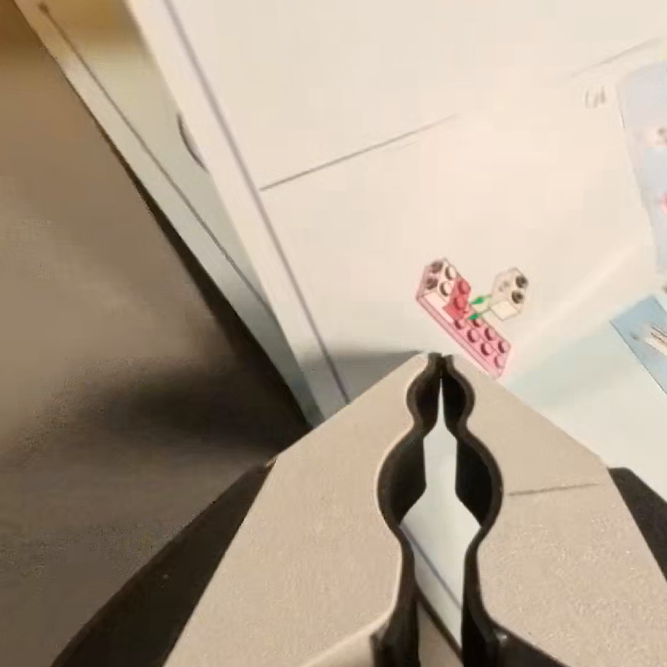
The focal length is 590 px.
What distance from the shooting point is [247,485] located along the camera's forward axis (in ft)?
0.311

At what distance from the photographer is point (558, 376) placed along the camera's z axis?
6.83 inches

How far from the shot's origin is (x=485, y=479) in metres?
0.094

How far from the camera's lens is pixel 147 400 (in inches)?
6.74

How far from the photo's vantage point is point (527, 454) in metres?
0.093

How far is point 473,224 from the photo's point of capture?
14.8cm

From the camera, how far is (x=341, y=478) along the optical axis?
9.4 cm

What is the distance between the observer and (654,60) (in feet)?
0.506

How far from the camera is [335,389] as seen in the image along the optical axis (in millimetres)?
147
